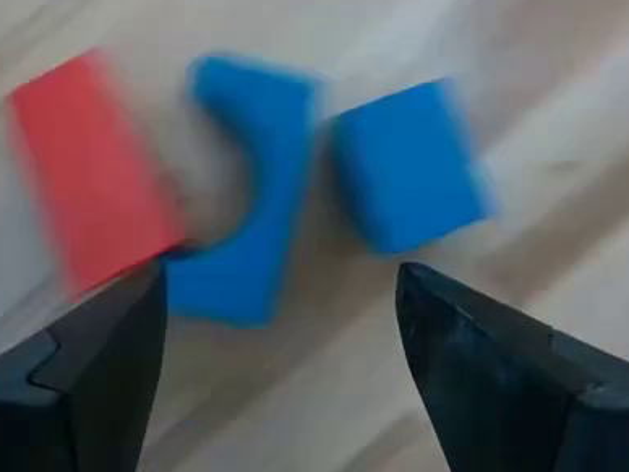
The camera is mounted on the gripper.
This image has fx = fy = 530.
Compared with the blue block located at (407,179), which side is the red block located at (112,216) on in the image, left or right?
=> Left
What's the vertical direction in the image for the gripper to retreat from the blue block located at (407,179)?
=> Down
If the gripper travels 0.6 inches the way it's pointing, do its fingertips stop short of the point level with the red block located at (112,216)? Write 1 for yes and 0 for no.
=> 1
